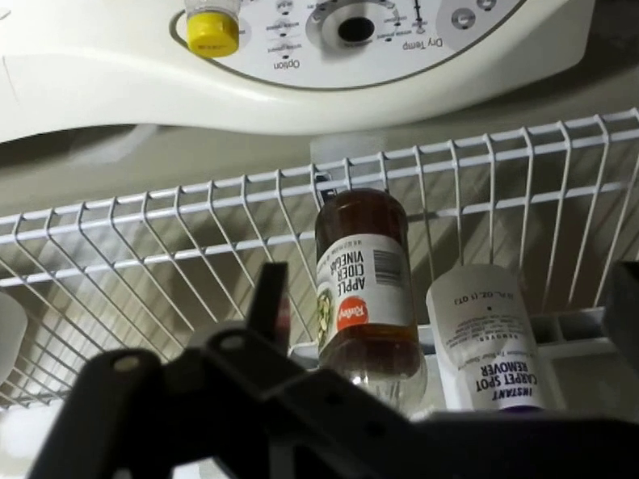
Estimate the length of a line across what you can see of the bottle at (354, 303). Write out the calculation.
Actual span ≈ 5.8 cm
Opposite edges: (318, 308), (411, 296)
Apparent span = √((411 - 318)² + (308 - 296)²) = 94 px
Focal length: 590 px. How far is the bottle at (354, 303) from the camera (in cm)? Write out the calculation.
Distance from the camera = focal length · actual span / apparent span = 590 · 5.8 / 94 = 36.4 cm
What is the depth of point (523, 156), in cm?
40.1
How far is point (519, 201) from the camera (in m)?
0.430
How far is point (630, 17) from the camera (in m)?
0.925
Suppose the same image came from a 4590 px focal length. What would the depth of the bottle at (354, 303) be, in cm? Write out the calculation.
Distance from the camera = focal length · actual span / apparent span = 4590 · 5.8 / 94 = 283.2 cm
